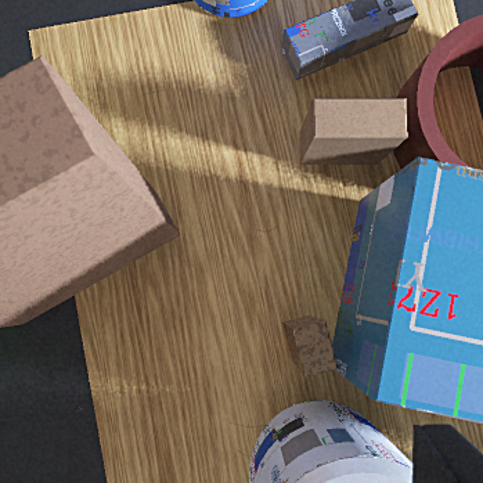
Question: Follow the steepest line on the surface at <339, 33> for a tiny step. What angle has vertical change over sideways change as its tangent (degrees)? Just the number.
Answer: 0

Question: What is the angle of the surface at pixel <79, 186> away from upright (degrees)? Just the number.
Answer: 0

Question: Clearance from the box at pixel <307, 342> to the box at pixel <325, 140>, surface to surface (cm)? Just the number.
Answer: 8.3

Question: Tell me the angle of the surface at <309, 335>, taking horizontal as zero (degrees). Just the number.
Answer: 1

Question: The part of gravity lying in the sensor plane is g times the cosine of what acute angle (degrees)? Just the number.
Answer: 85

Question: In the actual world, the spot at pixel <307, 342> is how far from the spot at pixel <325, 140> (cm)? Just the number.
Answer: 9.3

